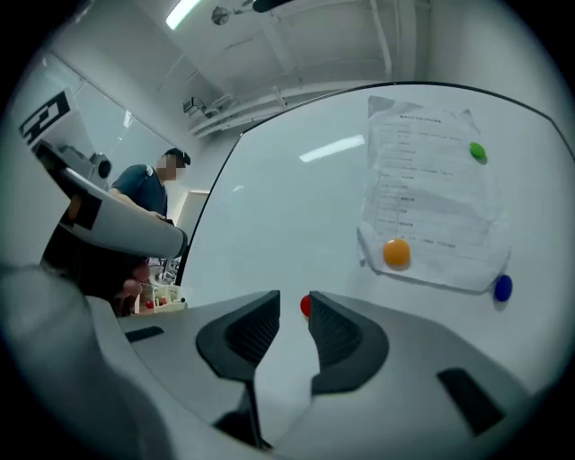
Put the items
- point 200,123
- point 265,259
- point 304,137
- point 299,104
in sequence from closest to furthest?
point 265,259 → point 304,137 → point 299,104 → point 200,123

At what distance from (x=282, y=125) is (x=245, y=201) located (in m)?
0.28

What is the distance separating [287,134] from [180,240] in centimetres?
37.4

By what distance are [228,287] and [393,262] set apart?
0.29 m

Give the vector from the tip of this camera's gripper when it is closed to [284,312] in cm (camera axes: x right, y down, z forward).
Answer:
(-0.2, 7.2, 7.3)

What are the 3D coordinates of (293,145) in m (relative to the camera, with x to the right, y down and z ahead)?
(0.007, -0.197, 0.298)

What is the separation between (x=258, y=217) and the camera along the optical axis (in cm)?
27.6

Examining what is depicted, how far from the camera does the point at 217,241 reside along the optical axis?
0.34 m

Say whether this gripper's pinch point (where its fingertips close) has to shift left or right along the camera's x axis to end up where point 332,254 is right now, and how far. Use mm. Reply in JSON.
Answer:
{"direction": "right", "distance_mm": 63}

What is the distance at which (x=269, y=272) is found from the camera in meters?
0.22

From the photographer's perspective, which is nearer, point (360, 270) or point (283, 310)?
point (360, 270)

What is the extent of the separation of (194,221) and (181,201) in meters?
0.73

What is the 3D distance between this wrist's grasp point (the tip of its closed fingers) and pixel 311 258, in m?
0.09

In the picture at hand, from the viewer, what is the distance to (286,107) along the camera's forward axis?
128.8 cm

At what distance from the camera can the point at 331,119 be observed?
0.854 ft

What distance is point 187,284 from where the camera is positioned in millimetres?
368

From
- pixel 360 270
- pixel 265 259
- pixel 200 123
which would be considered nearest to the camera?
pixel 360 270

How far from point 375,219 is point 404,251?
52 mm

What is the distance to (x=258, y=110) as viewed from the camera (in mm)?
1468

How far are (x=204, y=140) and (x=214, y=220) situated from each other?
3.06 m

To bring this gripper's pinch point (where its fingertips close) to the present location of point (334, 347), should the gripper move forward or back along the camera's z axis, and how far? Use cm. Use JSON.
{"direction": "back", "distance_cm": 3.9}

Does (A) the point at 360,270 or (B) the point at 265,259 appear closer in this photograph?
(A) the point at 360,270

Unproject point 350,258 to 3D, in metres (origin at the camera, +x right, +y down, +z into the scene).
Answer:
(0.075, 0.038, 0.159)

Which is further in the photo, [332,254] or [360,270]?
[332,254]

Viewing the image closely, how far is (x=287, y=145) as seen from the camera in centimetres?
31.2

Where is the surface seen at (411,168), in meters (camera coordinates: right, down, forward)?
(0.167, -0.082, 0.142)

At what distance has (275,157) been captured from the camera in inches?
12.60
